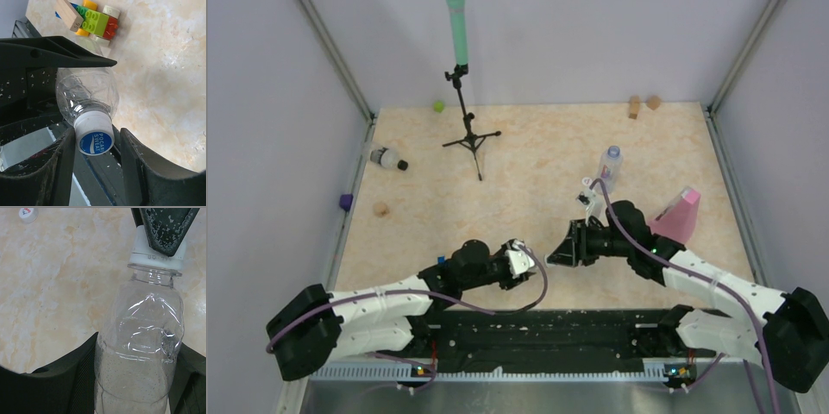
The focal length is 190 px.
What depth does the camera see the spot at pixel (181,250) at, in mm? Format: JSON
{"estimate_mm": 91}
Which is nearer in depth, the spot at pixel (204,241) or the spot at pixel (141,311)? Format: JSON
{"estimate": "spot at pixel (141,311)"}
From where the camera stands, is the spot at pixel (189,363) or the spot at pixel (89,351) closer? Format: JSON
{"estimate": "spot at pixel (189,363)"}
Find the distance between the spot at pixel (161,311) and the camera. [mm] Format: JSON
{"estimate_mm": 91}
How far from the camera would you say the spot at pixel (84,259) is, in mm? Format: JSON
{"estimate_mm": 295}
